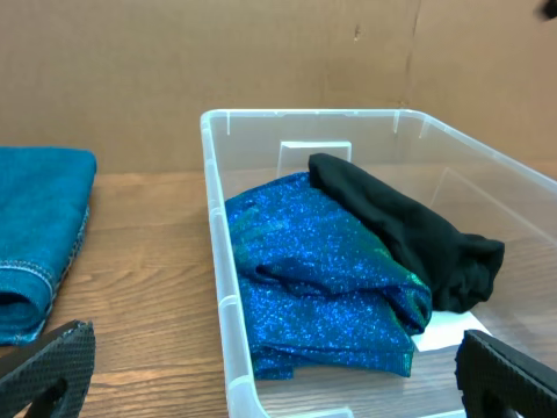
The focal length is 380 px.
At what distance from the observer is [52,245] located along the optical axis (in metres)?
0.319

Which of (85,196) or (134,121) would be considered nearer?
(85,196)

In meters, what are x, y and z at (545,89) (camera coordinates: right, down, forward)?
(0.495, -0.220, 0.696)

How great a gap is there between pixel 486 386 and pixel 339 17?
57.1cm

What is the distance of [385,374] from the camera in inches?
11.44

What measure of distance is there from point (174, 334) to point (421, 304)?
0.200m

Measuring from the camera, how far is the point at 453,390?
0.281 m

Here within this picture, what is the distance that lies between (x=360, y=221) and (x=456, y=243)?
0.086m

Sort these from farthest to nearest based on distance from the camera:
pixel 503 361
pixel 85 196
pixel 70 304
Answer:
pixel 85 196, pixel 70 304, pixel 503 361

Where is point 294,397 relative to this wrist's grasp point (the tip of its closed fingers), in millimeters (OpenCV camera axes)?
(13, 102, 174)

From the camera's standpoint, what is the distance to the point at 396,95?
0.634 metres

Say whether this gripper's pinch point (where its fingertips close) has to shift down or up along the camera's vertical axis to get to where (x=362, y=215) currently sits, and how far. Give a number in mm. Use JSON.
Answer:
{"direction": "up", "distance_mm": 28}

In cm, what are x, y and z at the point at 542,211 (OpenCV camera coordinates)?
(22.1, 0.2, 31.5)

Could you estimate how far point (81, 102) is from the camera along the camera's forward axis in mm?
527

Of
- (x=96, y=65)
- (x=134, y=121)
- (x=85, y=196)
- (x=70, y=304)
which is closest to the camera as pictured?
(x=70, y=304)

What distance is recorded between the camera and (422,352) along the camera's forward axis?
0.311 m

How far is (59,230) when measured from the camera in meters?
0.340

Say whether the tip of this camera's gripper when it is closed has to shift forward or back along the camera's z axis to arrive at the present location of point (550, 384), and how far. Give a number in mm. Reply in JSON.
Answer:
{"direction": "back", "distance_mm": 29}

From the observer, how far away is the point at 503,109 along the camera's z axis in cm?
69.6

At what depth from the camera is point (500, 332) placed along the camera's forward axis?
338mm

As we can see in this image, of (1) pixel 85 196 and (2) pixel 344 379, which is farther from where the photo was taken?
(1) pixel 85 196

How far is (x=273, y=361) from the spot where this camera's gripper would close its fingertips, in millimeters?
176

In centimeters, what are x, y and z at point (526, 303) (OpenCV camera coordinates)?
(22.5, 8.6, 34.0)

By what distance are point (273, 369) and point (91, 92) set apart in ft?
1.511

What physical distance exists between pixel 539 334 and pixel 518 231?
9.2 cm

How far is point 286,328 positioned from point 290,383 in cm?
4.9

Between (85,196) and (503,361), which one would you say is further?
(85,196)
